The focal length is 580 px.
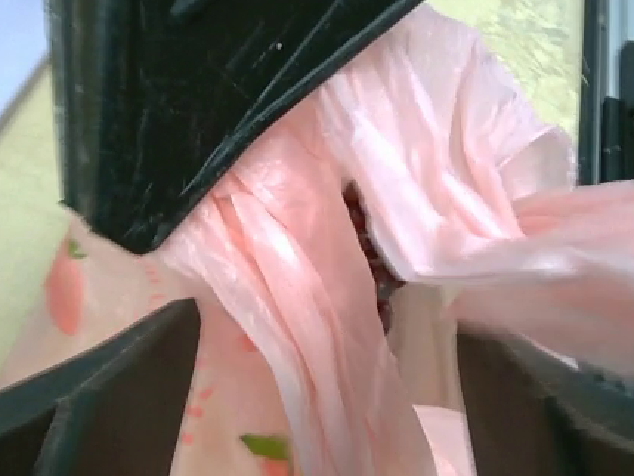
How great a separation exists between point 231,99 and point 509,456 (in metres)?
0.072

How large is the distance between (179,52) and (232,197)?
0.100ft

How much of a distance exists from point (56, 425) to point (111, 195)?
0.104 feet

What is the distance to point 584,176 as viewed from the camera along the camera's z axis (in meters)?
0.450

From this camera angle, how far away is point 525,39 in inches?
20.03

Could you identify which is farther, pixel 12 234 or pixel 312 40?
pixel 12 234

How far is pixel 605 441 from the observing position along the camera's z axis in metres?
0.068

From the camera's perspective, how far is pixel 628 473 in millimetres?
59

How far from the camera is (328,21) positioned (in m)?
0.093

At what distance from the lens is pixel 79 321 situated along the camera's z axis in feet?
0.914

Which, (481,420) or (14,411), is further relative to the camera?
(481,420)

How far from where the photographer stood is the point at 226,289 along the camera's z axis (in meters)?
0.103

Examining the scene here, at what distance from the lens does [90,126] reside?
0.257 feet

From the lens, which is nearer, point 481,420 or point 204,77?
point 204,77

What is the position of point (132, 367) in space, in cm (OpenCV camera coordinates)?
(-3.2, 2.3, 10.4)

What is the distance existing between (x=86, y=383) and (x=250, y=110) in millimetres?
50

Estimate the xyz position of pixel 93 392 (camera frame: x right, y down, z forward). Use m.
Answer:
(-0.034, 0.023, 0.090)
